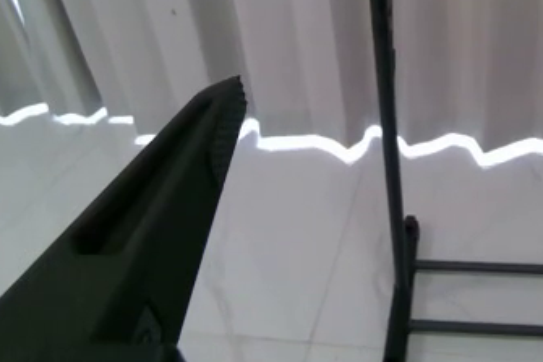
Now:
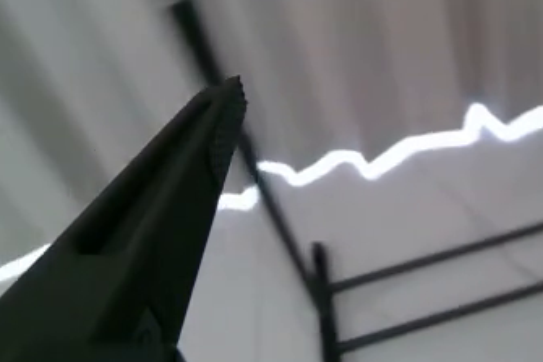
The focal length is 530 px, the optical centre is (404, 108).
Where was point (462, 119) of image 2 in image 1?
out of view
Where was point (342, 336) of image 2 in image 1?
[414, 315]
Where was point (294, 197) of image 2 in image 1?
[405, 165]
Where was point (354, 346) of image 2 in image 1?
[424, 329]
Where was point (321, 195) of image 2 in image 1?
[430, 171]
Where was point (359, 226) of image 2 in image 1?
[459, 215]
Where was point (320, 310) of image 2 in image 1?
[399, 282]
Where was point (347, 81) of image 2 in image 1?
[488, 62]
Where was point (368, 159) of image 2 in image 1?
[484, 150]
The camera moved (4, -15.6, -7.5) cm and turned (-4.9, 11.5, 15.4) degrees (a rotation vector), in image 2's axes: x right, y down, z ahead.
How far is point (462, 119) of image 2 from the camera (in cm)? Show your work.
In image 1: out of view, so can't triangulate
Depth ≈ 137.1 cm
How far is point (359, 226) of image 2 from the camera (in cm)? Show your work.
In image 1: (459, 215)
Lens distortion: small
With the camera's turn undone = (459, 215) rotated by (4.9, -11.5, -15.4) degrees = (373, 165)
Shift in y = 165 − 226 = -61 px
Pixels from centre = 165 − 108 = 57 px
Depth = (focal length × move down − pixels from centre × move ahead) / shift = (530 × (-15.6) − 57 × (-7.5)) / (-61) = (-8268 − (-427.5)) / (-61) = -7840.5 / (-61) = 128.5 cm
